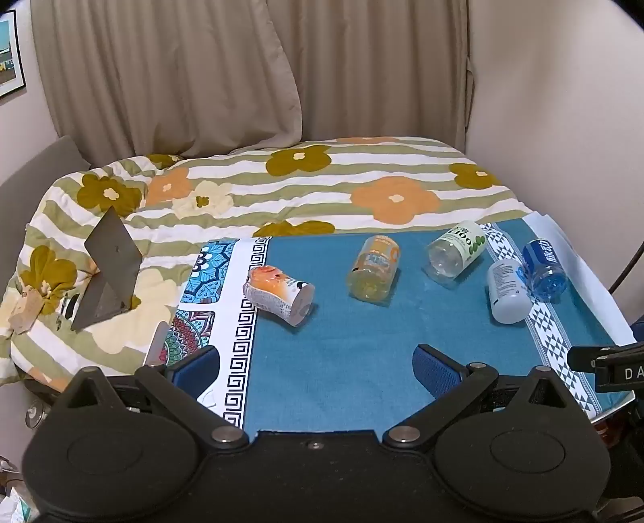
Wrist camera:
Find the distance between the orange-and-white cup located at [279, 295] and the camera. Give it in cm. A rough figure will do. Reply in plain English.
Roughly 37 cm.
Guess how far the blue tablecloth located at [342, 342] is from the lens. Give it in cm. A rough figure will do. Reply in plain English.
About 38 cm from the camera.
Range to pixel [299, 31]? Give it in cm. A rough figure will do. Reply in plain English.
Roughly 102 cm from the viewpoint.
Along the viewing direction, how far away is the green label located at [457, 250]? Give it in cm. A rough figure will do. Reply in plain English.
The green label located at [457, 250] sits about 39 cm away.
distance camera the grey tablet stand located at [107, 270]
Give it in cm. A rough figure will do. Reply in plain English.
Close to 61 cm.
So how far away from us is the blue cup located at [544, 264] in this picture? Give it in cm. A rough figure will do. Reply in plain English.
Maybe 36 cm.
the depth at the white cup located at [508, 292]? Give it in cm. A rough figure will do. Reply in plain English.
That's 33 cm.
